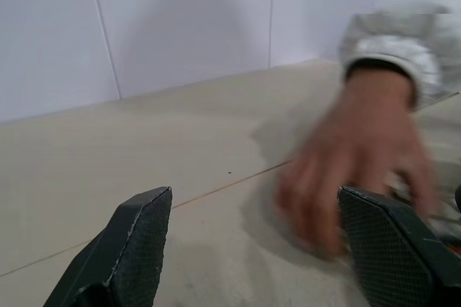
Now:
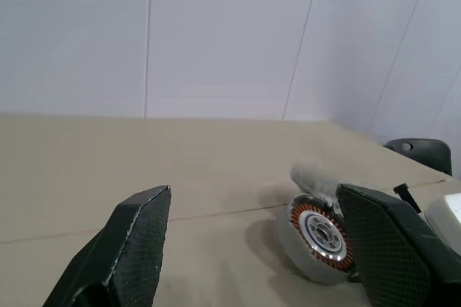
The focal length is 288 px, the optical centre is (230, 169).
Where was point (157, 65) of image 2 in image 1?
[119, 38]
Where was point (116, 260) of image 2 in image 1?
on the gripper
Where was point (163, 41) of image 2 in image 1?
[116, 7]
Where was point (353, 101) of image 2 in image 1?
[339, 31]
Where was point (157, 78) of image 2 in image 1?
[122, 52]
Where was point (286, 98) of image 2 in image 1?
[267, 43]
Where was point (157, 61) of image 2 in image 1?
[116, 33]
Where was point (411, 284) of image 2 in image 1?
on the gripper
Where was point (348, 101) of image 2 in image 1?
[334, 33]
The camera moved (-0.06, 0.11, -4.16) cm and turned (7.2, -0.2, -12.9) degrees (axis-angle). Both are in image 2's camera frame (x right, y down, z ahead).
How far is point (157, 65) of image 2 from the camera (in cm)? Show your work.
Match in image 1: (119, 38)
Lens distortion: small
Without the rotation = (119, 38) rotated by (-7.2, 0.2, 12.9) degrees = (152, 60)
Disparity in x = 152 - 157 = -5 px, too small to triangulate
Estimated depth ~ 57.9 cm
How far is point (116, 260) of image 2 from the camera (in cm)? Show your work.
Match in image 1: it moves with the camera, so can't triangulate
Estimated depth ~ 6.1 cm
